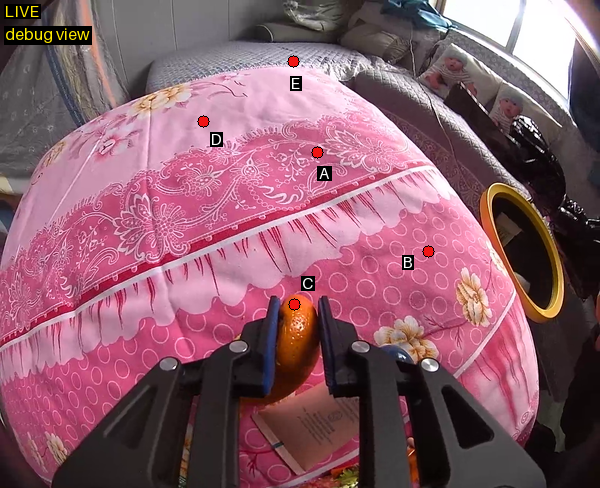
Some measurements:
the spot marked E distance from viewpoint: 31.6in.
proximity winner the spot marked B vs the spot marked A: The spot marked B.
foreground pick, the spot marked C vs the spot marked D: The spot marked C.
